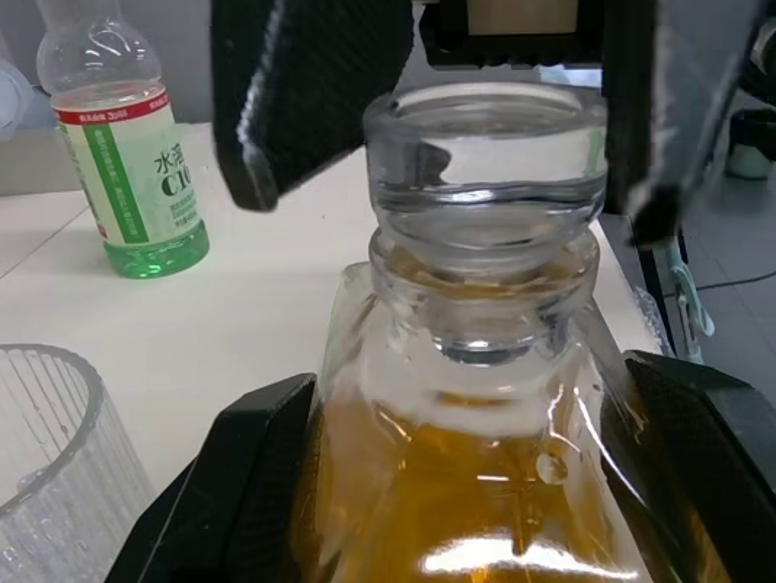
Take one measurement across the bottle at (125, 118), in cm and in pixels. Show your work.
Real size ≈ 5.8 cm
Edge pixels: (66, 139), (168, 104)
Size in pixels = sqrt((168 - 66)^2 + (139 - 104)^2) = 108 px
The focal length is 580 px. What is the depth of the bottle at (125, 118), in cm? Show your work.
Depth = focal length * real size / size in pixels = 580 * 5.8 / 108 = 31.1 cm
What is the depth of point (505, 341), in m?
0.076
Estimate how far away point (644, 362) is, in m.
0.086
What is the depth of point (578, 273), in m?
0.074
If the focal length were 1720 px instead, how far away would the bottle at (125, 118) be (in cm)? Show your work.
Depth = focal length * real size / size in pixels = 1720 * 5.8 / 108 = 92.4 cm
